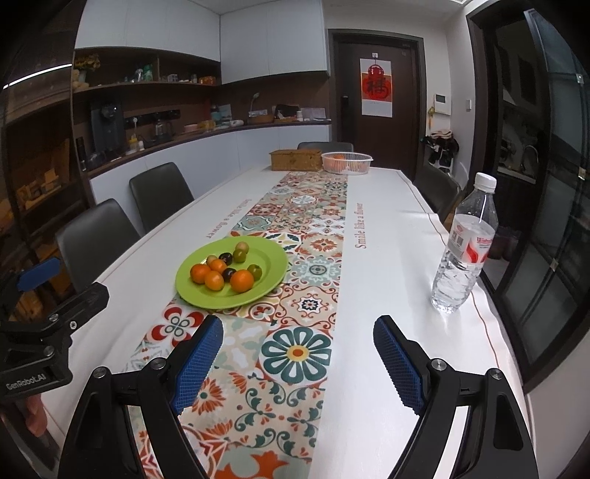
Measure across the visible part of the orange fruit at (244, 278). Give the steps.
Physical size ≈ 4.0 cm
Endpoints: (230, 286), (252, 275)
Apparent size = sqrt((252 - 230)^2 + (286 - 275)^2) = 25 px
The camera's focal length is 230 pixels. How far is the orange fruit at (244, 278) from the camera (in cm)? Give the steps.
Depth = focal length * physical size / apparent size = 230 * 4.0 / 25 = 36.8 cm
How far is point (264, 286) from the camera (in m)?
0.366
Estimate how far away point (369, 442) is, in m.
0.170
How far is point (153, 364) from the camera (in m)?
0.066
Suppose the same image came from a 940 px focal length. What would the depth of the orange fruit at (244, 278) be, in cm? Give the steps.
Depth = focal length * physical size / apparent size = 940 * 4.0 / 25 = 150.4 cm
